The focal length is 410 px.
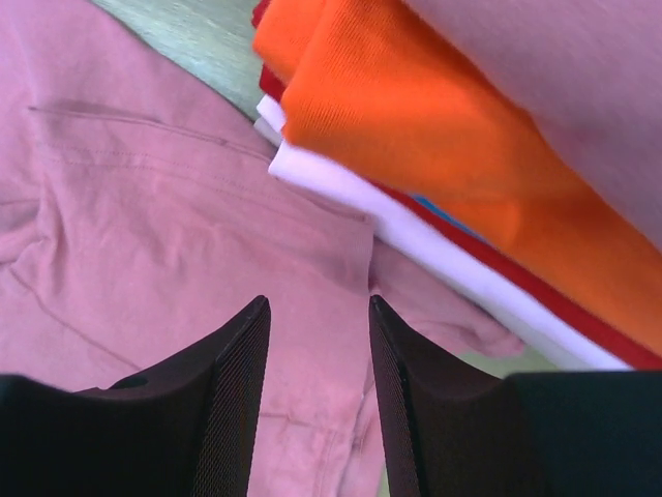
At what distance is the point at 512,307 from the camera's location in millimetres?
163

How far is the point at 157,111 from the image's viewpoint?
202mm

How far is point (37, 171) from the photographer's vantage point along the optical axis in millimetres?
205

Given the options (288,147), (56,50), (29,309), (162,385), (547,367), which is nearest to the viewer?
(162,385)

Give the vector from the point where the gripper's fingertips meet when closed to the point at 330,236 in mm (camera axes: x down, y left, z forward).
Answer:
(-26, -4, 41)

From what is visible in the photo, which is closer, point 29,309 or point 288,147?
point 288,147

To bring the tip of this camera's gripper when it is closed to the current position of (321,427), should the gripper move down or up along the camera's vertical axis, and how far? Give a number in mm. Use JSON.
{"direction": "down", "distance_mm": 92}

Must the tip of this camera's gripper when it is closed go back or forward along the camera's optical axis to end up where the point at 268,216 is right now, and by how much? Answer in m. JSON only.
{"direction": "forward", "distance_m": 0.054}

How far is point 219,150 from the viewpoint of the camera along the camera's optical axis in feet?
0.652

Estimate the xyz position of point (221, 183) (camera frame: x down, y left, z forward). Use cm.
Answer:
(-3.4, 5.7, 20.6)

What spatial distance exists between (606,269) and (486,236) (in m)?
0.031

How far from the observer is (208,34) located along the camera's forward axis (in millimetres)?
205

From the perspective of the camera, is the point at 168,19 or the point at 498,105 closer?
the point at 498,105

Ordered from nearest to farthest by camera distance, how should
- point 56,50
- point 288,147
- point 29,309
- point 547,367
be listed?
point 288,147, point 56,50, point 29,309, point 547,367

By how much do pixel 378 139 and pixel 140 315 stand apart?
0.193 metres

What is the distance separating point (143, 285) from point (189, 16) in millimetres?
142

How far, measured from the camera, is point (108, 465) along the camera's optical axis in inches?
1.96

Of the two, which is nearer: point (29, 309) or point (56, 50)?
point (56, 50)

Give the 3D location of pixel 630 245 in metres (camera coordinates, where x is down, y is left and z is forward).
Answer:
(-0.001, -0.068, 0.092)

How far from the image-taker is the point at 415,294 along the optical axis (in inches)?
7.21

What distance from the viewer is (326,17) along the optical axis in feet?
0.270

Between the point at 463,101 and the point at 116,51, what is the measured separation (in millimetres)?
187

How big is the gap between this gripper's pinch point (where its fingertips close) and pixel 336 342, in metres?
0.089

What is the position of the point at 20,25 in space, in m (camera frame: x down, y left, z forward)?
(-0.108, 0.150, 0.193)

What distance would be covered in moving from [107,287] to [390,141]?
19.5 centimetres

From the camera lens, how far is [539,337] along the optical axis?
17.9cm

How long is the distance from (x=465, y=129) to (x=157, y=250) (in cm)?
18.3
